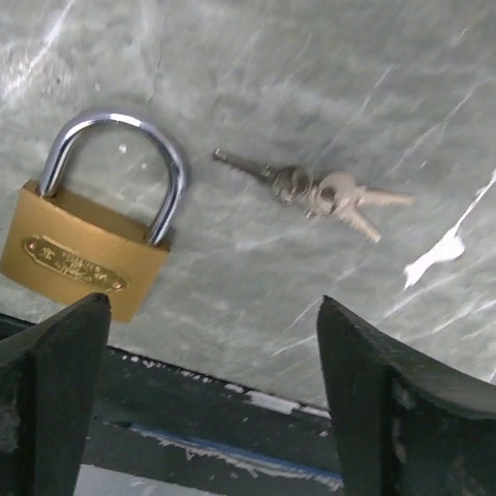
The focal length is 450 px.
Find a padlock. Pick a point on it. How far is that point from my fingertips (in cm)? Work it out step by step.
Where the fingertips would meet: at (213, 303), depth ≈ 14.9 cm
Padlock: at (82, 250), depth ≈ 19.6 cm
Forward = object depth - fingertip depth = 19.6 - 14.9 = 4.7 cm
Right of the fingertips ≈ -5.9 cm
Down from the fingertips ≈ -1.8 cm
Total distance = √(forward² + right² + down²) = √(4.7² + (-5.9)² + (-1.8)²) = 7.8 cm
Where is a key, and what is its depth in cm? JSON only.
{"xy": [288, 180], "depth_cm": 19.1}
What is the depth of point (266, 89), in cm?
17.0
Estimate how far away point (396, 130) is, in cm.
17.8
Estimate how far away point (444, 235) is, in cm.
20.6
